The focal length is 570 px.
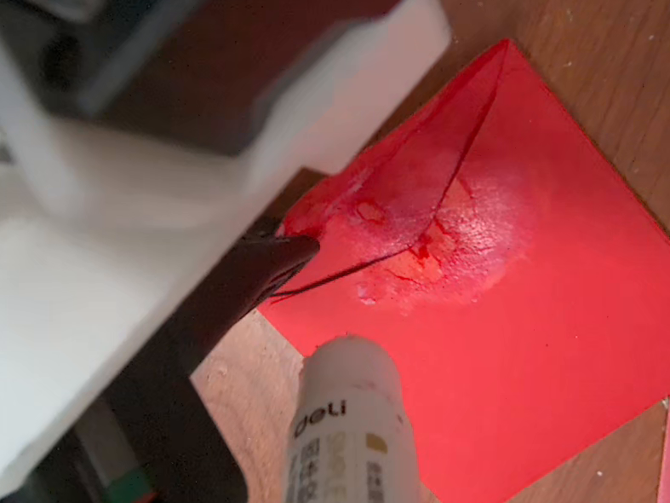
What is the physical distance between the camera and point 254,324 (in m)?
0.226

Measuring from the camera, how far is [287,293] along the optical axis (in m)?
0.218

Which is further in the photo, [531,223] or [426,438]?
[426,438]

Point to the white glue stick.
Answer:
(348,487)

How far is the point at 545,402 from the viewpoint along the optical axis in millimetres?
211

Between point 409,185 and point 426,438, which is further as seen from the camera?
point 426,438

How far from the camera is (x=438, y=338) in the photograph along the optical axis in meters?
0.212

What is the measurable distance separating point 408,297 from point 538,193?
5.7 centimetres

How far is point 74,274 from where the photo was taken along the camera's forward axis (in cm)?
7.6

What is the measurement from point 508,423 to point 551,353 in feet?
0.102

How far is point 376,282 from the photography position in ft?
0.693

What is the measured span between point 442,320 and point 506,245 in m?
0.035

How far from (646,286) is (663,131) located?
49 millimetres

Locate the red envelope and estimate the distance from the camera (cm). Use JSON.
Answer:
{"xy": [508, 327], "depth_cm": 20.6}

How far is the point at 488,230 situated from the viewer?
0.651ft

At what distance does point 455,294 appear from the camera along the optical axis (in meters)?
0.206

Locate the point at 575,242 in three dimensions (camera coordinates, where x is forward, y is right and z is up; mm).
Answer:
(193, 83, 3)

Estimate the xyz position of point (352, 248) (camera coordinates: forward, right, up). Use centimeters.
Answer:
(21.0, 0.6, 0.1)
